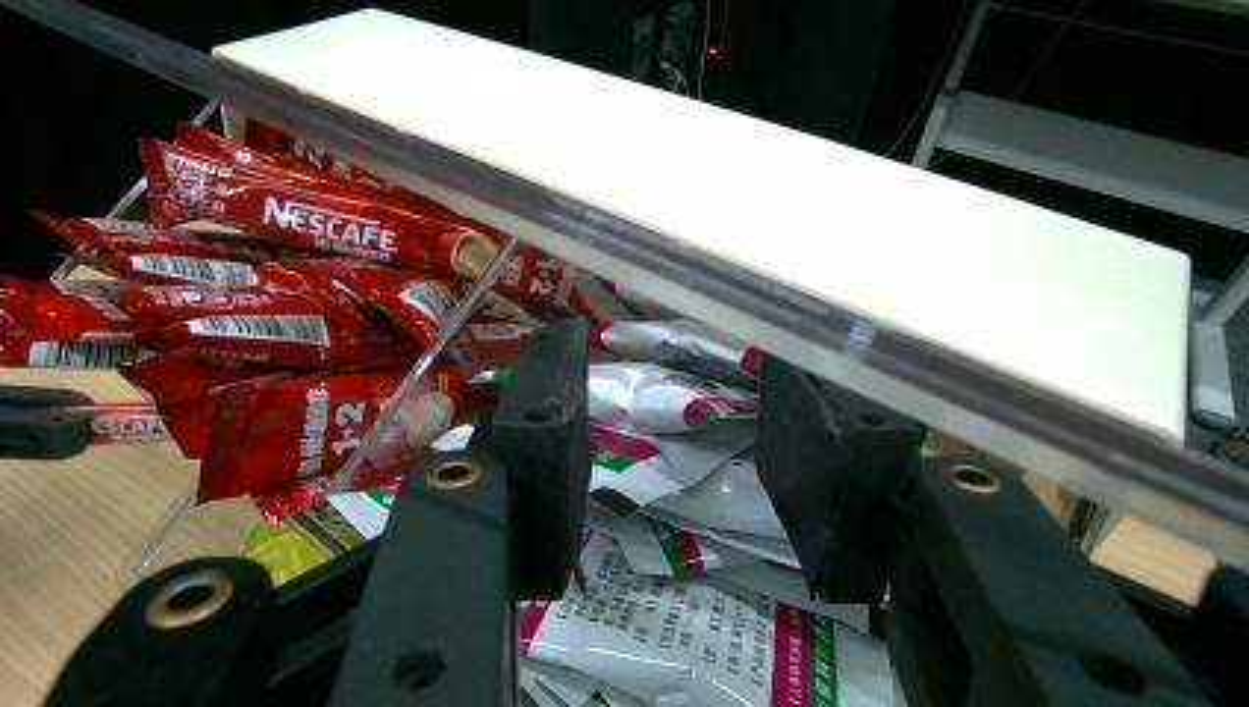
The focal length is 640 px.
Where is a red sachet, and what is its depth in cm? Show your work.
Position in the image: (328, 219)
Edge pixels: (306, 247), (320, 184)
Size in the image = √((320 - 306)² + (247 - 184)²) = 65 px
Actual size ≈ 2.0 cm
Depth = focal length · actual size / size in the image = 640 · 2.0 / 65 = 19.7 cm
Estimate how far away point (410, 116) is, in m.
0.174
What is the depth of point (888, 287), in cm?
12.6
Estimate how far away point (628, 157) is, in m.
0.161
